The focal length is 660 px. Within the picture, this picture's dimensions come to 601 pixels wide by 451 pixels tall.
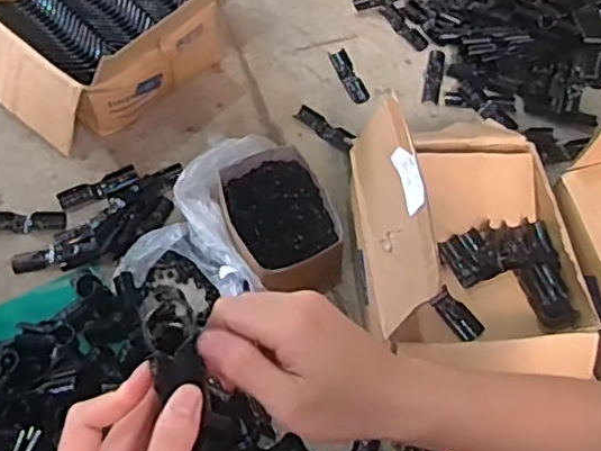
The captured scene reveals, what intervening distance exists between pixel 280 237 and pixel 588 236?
0.441 m

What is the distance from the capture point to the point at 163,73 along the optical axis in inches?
43.55

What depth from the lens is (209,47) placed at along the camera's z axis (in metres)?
1.180

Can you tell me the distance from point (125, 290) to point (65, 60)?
0.393m

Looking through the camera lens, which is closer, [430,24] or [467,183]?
[467,183]

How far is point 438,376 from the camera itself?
1.396 feet

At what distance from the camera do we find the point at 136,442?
15.45 inches

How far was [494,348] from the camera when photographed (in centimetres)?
82.8

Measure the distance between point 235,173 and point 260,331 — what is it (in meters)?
0.659

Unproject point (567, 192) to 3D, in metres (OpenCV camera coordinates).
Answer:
(0.382, -0.047, 0.942)

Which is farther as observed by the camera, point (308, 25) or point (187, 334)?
point (308, 25)

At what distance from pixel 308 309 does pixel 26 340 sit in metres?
0.610

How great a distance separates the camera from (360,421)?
1.283ft

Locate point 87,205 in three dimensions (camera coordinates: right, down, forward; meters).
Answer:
(-0.339, -0.032, 1.055)

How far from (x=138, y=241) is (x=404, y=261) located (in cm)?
42.2

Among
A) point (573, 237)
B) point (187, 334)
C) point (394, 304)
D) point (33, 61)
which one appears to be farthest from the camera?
point (33, 61)

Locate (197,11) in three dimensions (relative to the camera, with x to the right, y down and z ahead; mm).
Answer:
(-167, -346, 1070)

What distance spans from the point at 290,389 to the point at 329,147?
78.4 centimetres

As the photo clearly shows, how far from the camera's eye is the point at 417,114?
3.861 feet

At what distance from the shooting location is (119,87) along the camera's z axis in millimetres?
1049

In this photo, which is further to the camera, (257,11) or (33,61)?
(257,11)

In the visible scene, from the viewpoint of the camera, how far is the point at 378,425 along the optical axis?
15.43 inches

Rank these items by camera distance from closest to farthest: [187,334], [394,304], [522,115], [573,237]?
[187,334], [394,304], [573,237], [522,115]
